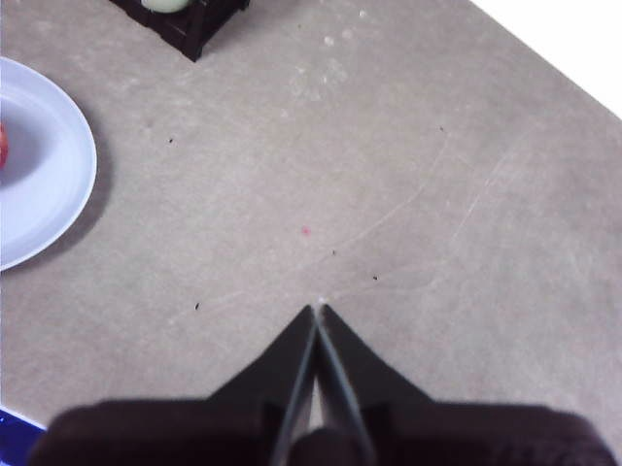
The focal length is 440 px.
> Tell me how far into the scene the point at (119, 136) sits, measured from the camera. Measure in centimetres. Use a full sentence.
The estimated depth of the point at (119, 136) from the camera is 40.6 cm.
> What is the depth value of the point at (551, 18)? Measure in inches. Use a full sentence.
The camera sees the point at (551, 18) at a depth of 27.2 in.
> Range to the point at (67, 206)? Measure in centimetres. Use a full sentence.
Along the camera's viewing axis, the point at (67, 206) is 36.3 cm out.
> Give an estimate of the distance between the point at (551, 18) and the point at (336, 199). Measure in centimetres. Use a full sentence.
From the point at (551, 18) to the point at (336, 199) it is 50.6 cm.
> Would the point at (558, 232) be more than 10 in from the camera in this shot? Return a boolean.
true
